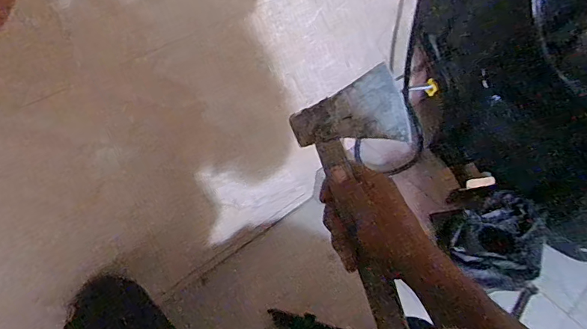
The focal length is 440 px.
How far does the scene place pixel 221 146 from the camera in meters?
0.742

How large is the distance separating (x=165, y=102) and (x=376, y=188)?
1.014 feet

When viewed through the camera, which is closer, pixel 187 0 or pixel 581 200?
pixel 187 0

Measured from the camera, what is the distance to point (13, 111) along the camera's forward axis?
0.451 m

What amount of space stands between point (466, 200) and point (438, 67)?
319 mm

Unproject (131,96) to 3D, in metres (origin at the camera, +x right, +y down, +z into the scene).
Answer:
(-0.199, -0.083, 0.542)

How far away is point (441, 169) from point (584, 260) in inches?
14.89

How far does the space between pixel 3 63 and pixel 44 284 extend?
39.9cm

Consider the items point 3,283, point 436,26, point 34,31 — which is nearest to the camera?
point 34,31

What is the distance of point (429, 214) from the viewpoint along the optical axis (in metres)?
1.047

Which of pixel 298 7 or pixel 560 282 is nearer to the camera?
pixel 298 7

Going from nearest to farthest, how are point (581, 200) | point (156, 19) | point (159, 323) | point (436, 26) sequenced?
point (156, 19) < point (159, 323) < point (436, 26) < point (581, 200)

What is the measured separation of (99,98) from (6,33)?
0.408ft

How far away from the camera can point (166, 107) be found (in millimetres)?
593

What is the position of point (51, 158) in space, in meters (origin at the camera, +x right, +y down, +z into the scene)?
(-0.289, -0.007, 0.525)

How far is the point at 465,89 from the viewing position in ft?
3.340

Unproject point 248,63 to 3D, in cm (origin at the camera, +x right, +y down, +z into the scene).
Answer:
(-6.7, -15.1, 66.0)

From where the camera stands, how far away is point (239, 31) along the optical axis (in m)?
0.605

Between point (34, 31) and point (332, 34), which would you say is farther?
point (332, 34)

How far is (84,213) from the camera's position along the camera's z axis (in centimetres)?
63.3

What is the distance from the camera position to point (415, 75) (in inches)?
41.53

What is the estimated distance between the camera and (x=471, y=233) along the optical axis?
0.945 metres

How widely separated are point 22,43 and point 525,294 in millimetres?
982
